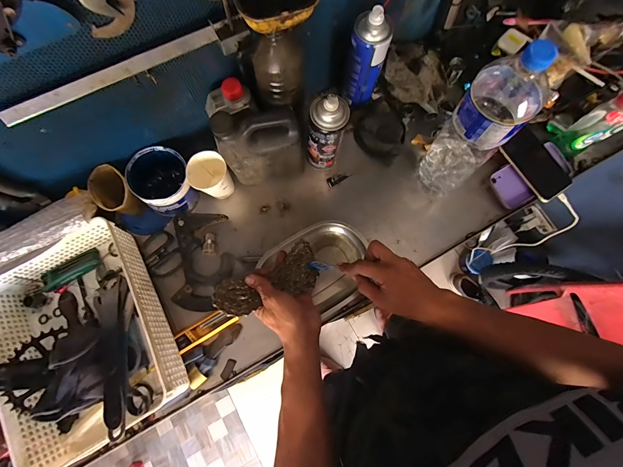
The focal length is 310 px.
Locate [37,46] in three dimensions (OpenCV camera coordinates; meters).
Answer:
(-0.289, -0.197, 0.323)

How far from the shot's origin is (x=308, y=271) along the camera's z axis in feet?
1.693

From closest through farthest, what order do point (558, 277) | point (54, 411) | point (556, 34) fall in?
point (54, 411) → point (556, 34) → point (558, 277)

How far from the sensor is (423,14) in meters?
0.609

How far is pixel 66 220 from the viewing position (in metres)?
0.478

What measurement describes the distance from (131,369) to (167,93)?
443 mm

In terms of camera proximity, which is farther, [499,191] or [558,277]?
[558,277]

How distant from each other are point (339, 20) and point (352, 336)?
118.0 centimetres

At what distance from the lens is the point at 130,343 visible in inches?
19.95

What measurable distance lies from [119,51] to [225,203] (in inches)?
11.99

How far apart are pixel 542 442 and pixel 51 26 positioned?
570 millimetres

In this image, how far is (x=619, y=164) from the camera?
0.830 meters

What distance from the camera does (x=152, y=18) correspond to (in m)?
0.373

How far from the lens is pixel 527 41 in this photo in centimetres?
60.2

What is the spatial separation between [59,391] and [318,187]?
537mm

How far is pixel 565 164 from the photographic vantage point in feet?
1.949

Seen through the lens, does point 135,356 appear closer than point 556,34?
Yes

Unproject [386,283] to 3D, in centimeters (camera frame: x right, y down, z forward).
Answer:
(10.6, 7.1, 43.3)

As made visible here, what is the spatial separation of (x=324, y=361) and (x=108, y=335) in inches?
36.90

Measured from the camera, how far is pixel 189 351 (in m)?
0.535

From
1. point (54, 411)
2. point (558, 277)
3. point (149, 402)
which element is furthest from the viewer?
point (558, 277)

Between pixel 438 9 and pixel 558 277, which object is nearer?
pixel 438 9

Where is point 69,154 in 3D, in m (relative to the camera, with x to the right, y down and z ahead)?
(-0.381, -0.125, 0.483)
